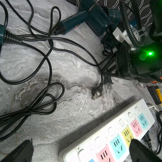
> How deep is the power strip at <97, 141> relative to the fingertips, in the gripper's pointing direction (centimeters)?
7.1 cm
> Tell me the sideways distance I'd have to cover to line up with the power strip at <97, 141>. Report lengths in centimeters.
3.1 cm right
